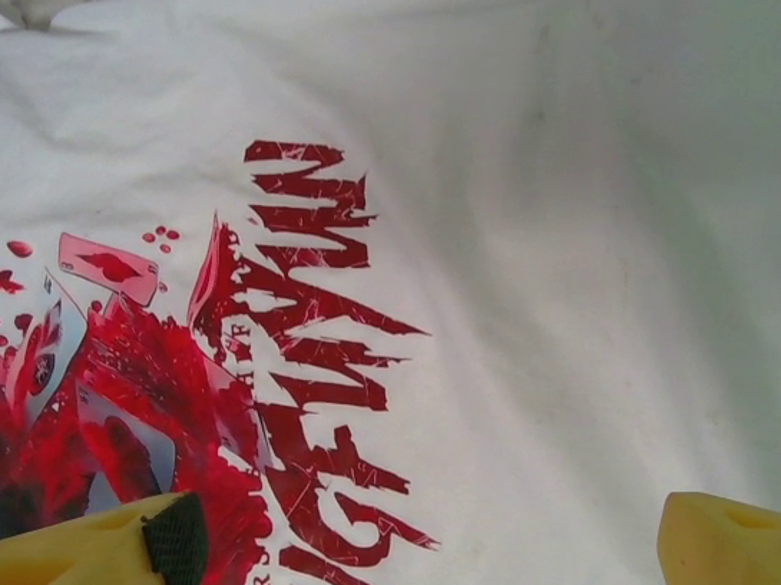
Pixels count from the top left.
### To place the white cloth at (621, 165) at the red-and-black splash graphic at (185, 403), would a person move it down or up in the picture?
(A) down
(B) up
A

### Relative to the gripper, is the red-and-black splash graphic at (185, 403) positioned on the left or the right in this image?
(A) right
(B) left
B

### As the image shows it, is the white cloth at (621, 165) left or right of the red-and-black splash graphic at (185, 403)?
(A) right
(B) left
A

